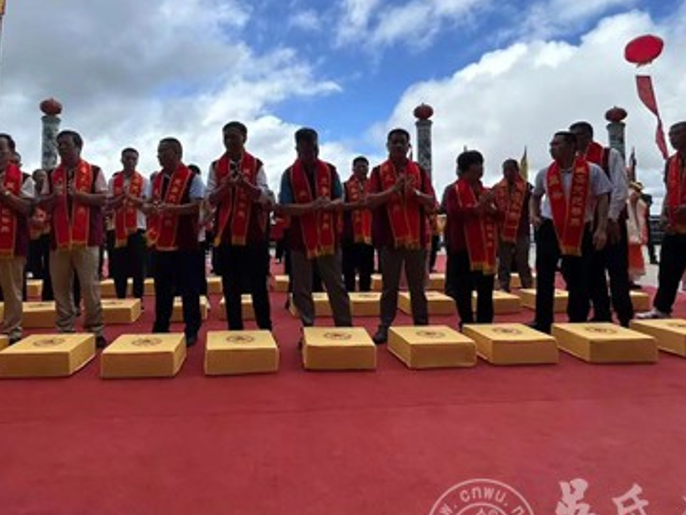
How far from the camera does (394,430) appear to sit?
2803mm

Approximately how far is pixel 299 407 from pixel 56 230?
9.39 ft

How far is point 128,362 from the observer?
3.64 metres

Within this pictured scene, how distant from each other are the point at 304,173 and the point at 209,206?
0.88 m

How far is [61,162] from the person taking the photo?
468 centimetres

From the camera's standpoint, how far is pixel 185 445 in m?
2.57

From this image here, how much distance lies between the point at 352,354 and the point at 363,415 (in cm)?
89

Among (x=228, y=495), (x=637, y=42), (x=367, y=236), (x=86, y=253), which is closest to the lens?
(x=228, y=495)

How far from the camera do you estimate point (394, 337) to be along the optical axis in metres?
4.30

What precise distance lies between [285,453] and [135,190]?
550cm

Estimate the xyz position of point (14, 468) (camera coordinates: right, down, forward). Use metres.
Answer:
(-1.32, 0.84, 2.29)

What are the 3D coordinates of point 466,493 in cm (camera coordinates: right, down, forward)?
(42, 82, 218)

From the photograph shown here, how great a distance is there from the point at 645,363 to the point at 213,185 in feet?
11.0

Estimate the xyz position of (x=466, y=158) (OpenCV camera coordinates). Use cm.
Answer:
(113, -93, 541)

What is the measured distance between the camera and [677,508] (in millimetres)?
2134

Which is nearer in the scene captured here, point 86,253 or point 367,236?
point 86,253

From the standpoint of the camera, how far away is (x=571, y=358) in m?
4.30

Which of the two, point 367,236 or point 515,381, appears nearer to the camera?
point 515,381

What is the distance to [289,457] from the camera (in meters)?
2.47

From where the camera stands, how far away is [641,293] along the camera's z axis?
706 centimetres

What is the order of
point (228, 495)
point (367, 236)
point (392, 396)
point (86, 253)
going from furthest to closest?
point (367, 236)
point (86, 253)
point (392, 396)
point (228, 495)

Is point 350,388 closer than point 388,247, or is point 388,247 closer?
point 350,388

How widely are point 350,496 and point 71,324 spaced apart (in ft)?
12.2
